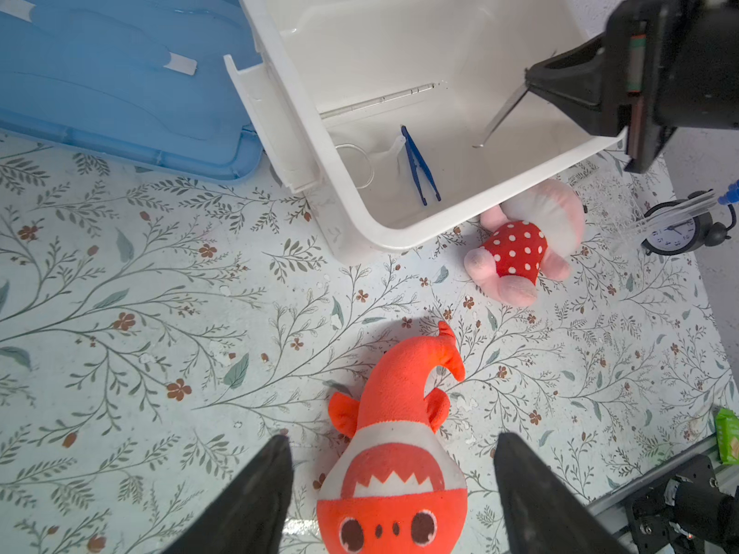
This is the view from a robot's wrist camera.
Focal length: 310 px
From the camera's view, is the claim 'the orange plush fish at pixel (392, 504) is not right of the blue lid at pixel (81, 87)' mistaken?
Yes
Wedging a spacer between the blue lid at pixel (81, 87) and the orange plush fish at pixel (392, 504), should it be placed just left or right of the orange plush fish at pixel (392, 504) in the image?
Left
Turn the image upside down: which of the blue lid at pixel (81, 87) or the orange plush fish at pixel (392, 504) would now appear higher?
The orange plush fish
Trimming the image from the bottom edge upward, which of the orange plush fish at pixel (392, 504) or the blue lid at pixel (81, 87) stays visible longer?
The blue lid
